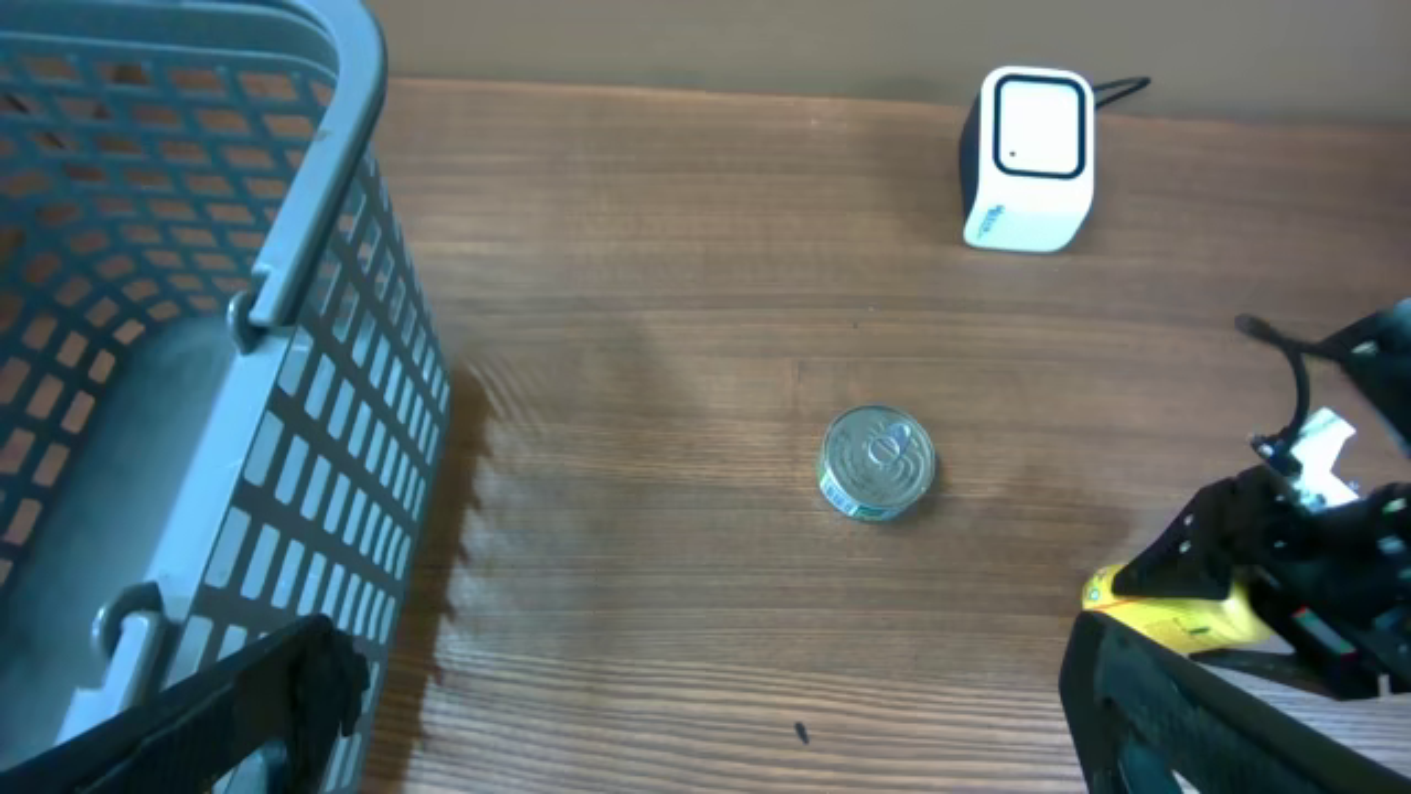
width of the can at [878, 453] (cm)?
The physical width of the can at [878, 453] comes out to 8.0 centimetres.
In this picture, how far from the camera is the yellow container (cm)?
The yellow container has a depth from the camera of 37.5 centimetres.
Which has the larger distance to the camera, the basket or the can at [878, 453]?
As for the basket and the can at [878, 453], the farther away is the can.
